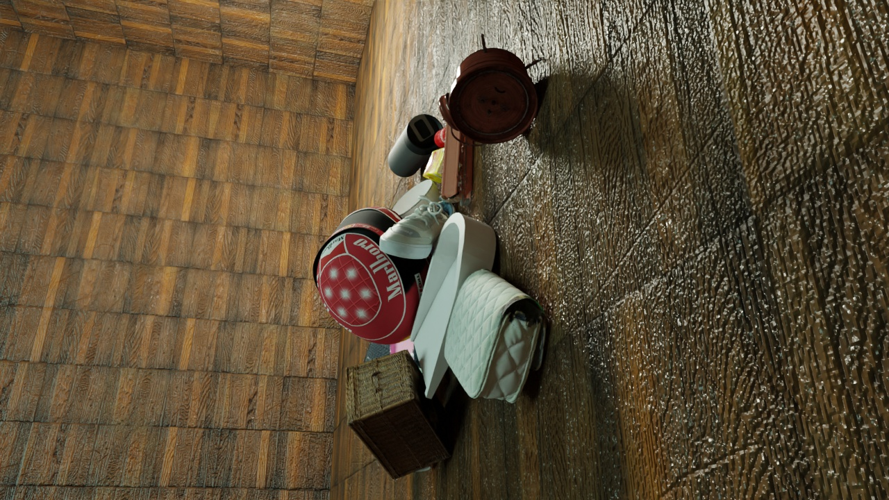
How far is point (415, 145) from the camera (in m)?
1.43
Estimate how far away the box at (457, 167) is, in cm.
114.2
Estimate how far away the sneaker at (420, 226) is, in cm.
110.8
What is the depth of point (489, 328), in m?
0.79
